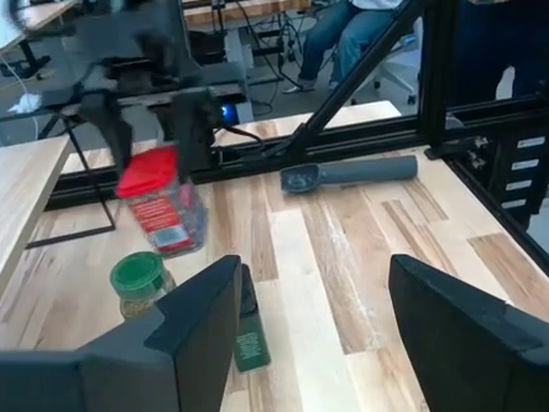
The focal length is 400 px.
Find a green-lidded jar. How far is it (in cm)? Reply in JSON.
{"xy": [140, 277], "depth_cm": 33.1}
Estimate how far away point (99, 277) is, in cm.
49.3
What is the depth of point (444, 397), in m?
0.08
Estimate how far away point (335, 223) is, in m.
0.52
